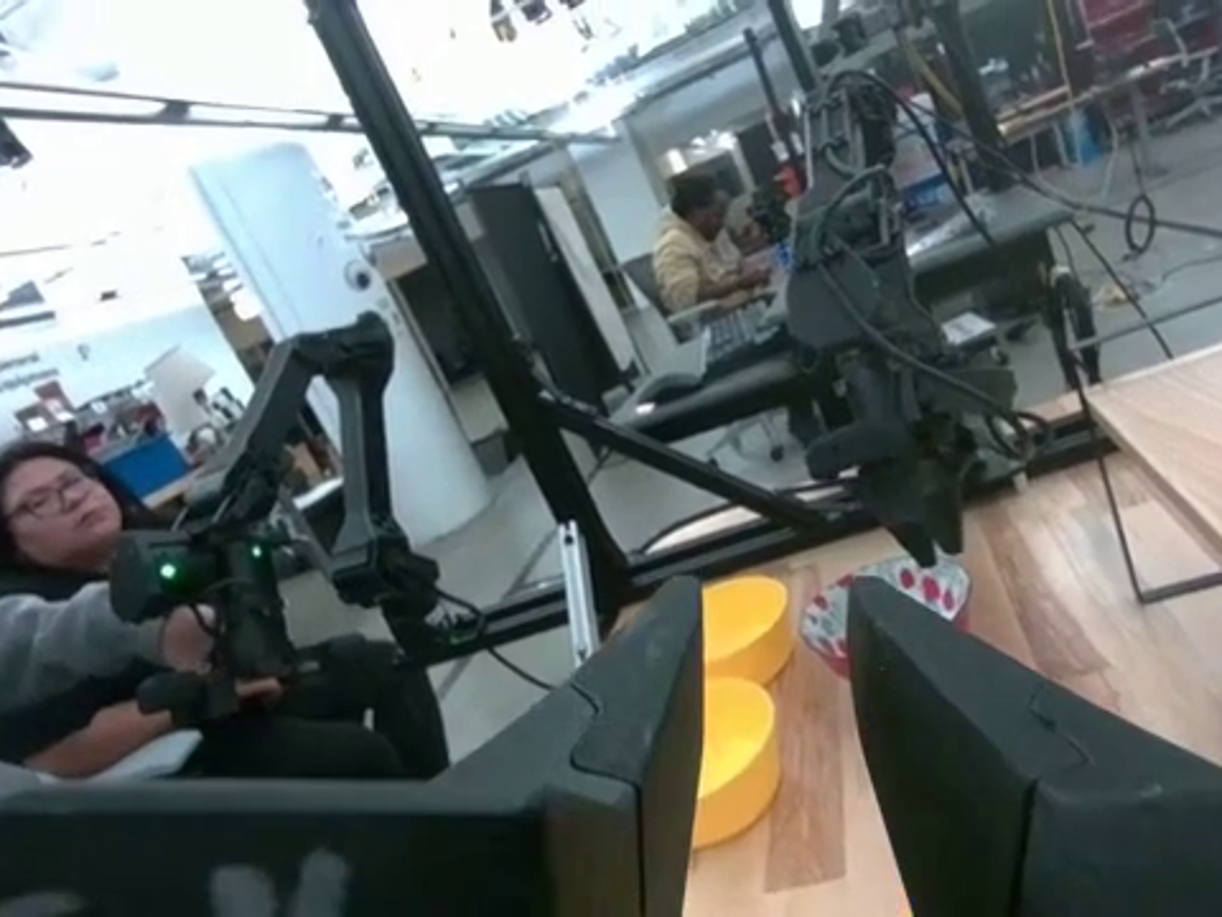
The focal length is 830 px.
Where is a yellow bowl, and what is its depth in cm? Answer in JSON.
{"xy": [739, 775], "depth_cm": 47.8}
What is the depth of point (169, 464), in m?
3.493
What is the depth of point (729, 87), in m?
4.685
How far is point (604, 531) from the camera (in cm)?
85.7
